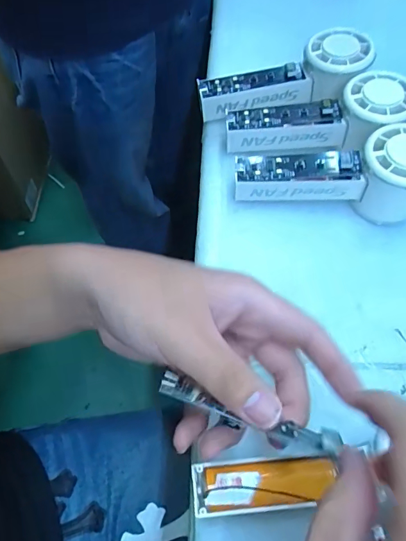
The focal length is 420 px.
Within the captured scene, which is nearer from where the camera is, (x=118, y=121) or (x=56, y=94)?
(x=56, y=94)

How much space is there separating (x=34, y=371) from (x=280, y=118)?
950 mm

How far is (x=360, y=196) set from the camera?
0.335m

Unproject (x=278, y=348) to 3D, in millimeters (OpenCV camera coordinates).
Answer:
(40, 42, 226)

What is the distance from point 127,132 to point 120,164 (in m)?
0.062

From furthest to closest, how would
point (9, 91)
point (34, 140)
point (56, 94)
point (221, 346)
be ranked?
point (34, 140) > point (9, 91) > point (56, 94) > point (221, 346)

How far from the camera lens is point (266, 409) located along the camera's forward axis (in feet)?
0.601

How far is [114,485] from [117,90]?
1.345ft

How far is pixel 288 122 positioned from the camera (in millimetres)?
347

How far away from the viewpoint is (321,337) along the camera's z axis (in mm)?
212

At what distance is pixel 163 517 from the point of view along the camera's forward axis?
401 mm

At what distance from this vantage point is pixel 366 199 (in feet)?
1.108

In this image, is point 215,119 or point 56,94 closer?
point 215,119

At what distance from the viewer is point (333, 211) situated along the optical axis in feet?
1.137

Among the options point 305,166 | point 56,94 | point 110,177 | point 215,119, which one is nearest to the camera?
point 305,166

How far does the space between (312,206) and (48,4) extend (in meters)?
0.319

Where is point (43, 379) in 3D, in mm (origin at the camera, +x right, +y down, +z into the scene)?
(-400, 272, 1041)

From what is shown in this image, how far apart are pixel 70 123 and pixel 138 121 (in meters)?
0.086

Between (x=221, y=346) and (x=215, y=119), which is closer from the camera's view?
(x=221, y=346)

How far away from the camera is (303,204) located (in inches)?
13.49

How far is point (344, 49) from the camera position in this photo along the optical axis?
1.140 ft

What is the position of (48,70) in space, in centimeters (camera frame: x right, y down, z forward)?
(-15.4, -19.9, 40.3)

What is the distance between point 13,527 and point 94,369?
0.668 metres
